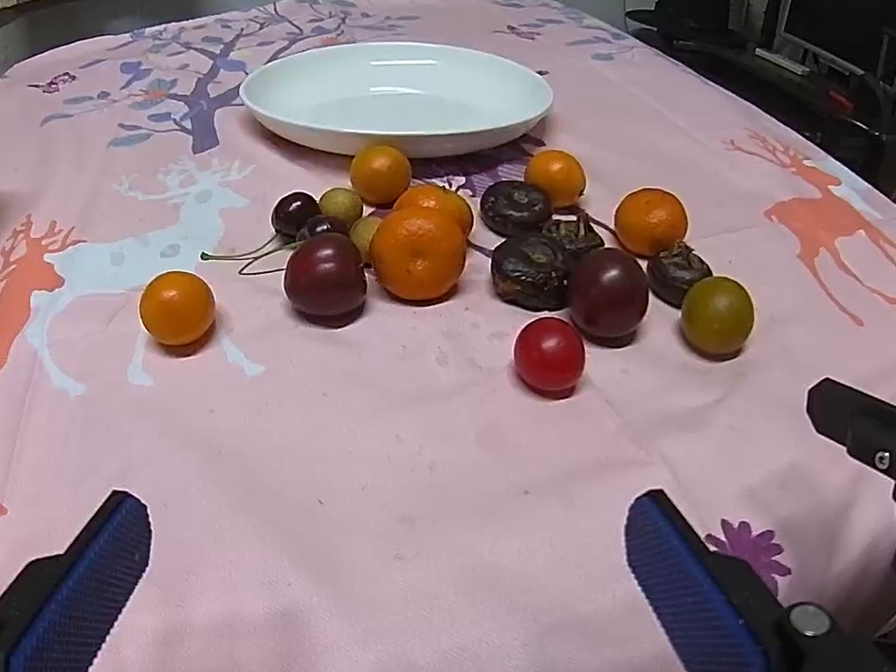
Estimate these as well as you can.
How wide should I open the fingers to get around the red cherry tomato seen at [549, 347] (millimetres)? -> 30 millimetres
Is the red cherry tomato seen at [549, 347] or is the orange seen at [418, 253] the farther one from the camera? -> the orange
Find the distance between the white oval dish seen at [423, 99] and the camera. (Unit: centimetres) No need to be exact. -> 49 centimetres
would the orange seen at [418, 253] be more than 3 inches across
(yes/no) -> no
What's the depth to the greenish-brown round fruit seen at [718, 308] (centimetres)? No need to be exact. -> 24 centimetres
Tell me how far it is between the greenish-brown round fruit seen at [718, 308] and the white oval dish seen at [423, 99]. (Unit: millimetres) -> 343 millimetres
